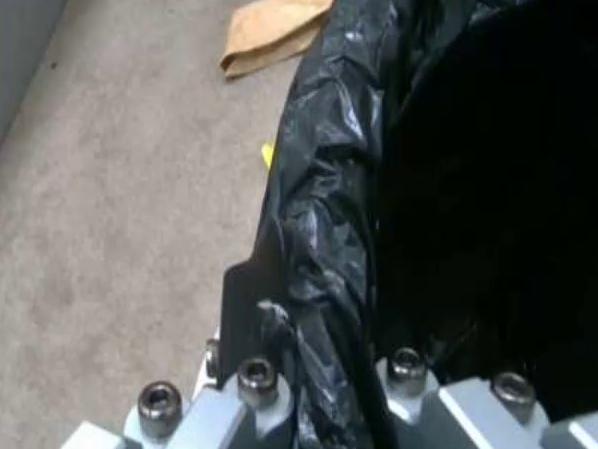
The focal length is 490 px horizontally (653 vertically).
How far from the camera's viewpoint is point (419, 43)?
14.6 centimetres

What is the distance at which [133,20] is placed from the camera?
82.8 cm

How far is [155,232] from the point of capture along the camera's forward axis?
578mm

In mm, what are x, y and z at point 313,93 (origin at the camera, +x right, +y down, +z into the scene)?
(3, -25, 130)

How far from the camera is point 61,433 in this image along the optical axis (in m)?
0.454

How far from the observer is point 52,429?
1.497 ft

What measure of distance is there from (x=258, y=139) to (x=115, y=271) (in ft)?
0.736

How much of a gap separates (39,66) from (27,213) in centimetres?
26.6

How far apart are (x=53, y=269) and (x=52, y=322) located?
6.0 centimetres

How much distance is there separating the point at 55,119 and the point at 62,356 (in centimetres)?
33.1

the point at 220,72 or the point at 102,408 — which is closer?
the point at 102,408

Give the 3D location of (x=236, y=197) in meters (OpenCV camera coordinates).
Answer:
(-0.078, -0.024, 0.598)

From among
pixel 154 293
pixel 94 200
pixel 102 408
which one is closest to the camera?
pixel 102 408

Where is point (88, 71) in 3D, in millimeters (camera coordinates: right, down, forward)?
(-340, -186, 762)

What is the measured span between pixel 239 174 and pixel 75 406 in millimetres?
281

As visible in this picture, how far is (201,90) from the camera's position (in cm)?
71.2

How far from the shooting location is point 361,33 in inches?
5.21

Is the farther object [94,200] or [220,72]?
[220,72]

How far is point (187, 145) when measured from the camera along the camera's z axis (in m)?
0.652

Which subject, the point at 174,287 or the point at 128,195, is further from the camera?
the point at 128,195

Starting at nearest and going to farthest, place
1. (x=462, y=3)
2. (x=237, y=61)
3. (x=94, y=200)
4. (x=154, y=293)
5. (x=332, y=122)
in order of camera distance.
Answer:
(x=332, y=122), (x=462, y=3), (x=154, y=293), (x=94, y=200), (x=237, y=61)

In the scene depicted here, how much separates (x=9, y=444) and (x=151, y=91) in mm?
421

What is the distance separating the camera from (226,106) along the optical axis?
2.258ft
